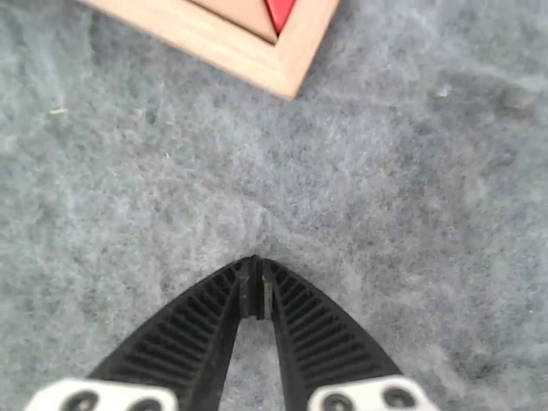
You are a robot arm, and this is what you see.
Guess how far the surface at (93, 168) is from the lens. around 10.8cm
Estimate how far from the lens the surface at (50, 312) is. around 11.5cm
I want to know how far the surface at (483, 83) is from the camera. around 11.3cm
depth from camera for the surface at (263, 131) around 11.1cm
